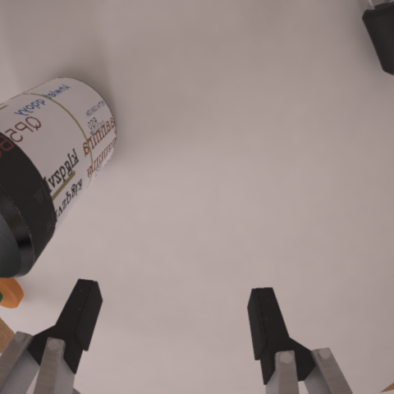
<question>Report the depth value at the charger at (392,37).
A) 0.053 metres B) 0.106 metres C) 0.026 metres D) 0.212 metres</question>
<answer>B)</answer>
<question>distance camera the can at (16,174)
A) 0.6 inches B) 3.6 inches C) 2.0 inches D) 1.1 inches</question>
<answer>B)</answer>
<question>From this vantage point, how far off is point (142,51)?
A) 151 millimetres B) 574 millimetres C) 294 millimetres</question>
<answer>A)</answer>
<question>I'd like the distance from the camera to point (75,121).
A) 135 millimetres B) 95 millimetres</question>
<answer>A)</answer>
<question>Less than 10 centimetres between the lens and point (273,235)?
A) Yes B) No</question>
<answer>B)</answer>
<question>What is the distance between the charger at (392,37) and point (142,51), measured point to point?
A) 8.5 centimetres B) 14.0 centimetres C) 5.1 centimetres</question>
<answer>B)</answer>
